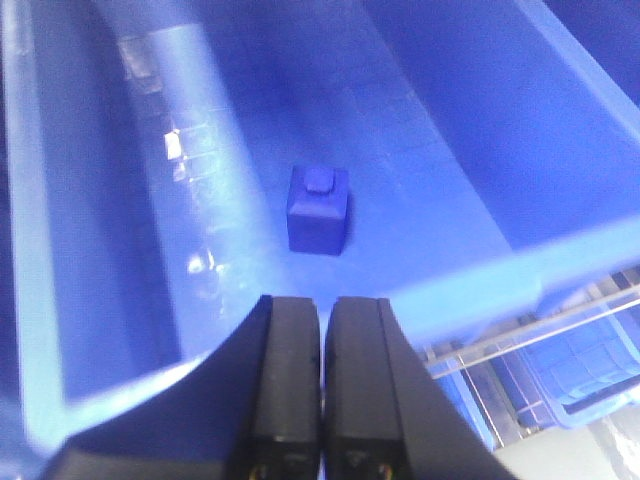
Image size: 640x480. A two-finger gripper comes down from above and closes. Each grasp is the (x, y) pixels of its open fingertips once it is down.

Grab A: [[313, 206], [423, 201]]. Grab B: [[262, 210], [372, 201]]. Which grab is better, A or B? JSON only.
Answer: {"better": "B", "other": "finger_hits_object"}

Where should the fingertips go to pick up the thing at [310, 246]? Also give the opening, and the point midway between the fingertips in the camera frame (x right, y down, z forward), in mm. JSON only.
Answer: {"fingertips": [[275, 196], [360, 205]], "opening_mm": 66, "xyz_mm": [7, -13, 381]}

